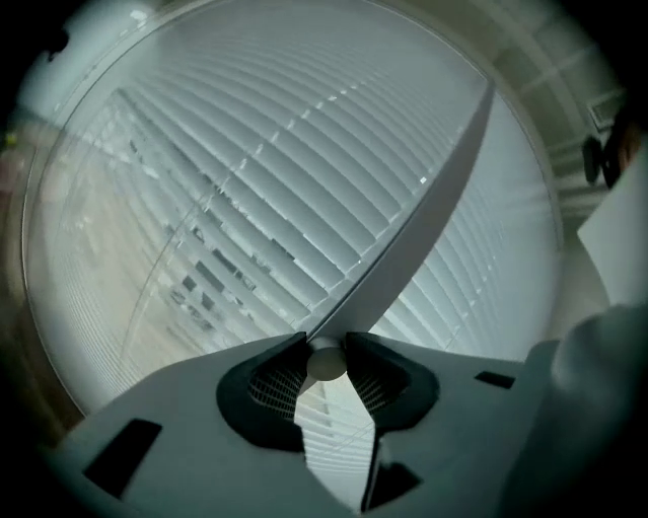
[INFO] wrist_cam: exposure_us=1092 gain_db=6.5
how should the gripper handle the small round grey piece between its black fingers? Close both fingers on it evenly and gently so it doesn't slip or get scratched.
Distance from camera: which is greater, the surface at (418, 147) or the white knob at pixel (328, 364)? surface at (418, 147)
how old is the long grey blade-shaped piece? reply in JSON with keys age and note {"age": null, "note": "can't tell the age from a photo"}
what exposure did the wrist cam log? 1092 µs
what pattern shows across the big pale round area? It has rows of curved light and dark stripes, like slatted blinds.
